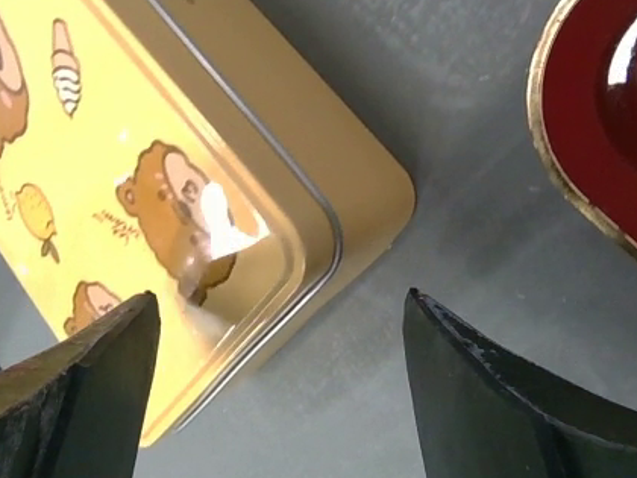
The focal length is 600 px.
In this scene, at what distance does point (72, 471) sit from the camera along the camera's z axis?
89 mm

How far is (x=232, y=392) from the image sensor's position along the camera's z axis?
0.24 meters

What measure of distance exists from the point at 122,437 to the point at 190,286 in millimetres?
42

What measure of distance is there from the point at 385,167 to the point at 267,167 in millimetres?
40

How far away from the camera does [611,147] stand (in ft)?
0.42

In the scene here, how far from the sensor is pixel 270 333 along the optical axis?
14.4cm

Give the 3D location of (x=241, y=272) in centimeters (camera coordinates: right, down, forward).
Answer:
(-1.7, 0.7, 13.4)

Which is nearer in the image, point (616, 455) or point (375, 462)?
point (616, 455)

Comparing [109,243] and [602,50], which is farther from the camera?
[109,243]

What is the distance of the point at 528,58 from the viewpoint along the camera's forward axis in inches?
5.44

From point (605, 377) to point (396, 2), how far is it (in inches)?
4.24

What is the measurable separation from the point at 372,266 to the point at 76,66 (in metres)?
0.10

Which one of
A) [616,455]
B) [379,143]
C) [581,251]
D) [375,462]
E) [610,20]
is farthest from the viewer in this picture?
[375,462]

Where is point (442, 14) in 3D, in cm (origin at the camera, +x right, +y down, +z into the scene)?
(3.1, -5.6, 14.7)

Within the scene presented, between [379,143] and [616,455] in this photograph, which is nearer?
[616,455]

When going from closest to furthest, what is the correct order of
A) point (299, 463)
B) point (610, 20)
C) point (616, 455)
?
point (616, 455), point (610, 20), point (299, 463)

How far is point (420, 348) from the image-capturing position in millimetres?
134

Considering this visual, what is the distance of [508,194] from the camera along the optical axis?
0.15 metres

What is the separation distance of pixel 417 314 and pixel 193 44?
0.272 feet

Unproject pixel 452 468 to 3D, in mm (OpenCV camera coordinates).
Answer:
(24, 41, 109)

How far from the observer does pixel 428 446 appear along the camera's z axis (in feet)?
0.41

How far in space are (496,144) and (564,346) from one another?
0.177ft

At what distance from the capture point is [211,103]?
0.434 feet
